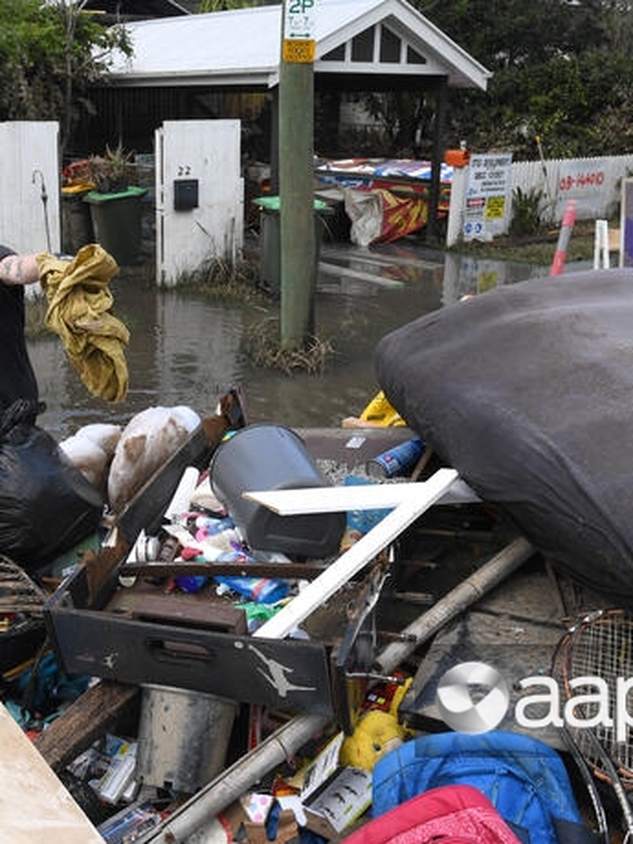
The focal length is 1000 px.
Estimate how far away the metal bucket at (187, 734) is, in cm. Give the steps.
Edges: (179, 688), (179, 795)
Real span ≈ 25.6 cm
Apparent span = 795 - 688 = 107 px
Distance = focal length · real span / apparent span = 1000 · 25.6 / 107 = 239.3 cm
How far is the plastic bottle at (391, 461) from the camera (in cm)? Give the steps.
Edges: (366, 474), (424, 444)
Real span ≈ 22.2 cm
Apparent span = √((424 - 366)² + (474 - 444)²) = 65 px
Distance = focal length · real span / apparent span = 1000 · 22.2 / 65 = 341.5 cm
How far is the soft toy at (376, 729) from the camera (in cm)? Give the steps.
Edges: (408, 677), (356, 768)
Real span ≈ 25.9 cm
Apparent span = √((408 - 356)² + (768 - 677)²) = 105 px
Distance = focal length · real span / apparent span = 1000 · 25.9 / 105 = 246.7 cm
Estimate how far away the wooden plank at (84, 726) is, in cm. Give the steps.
Edges: (45, 762), (131, 685)
Real span ≈ 28.3 cm
Apparent span = √((131 - 45)² + (762 - 685)²) = 115 px
Distance = focal length · real span / apparent span = 1000 · 28.3 / 115 = 246.1 cm
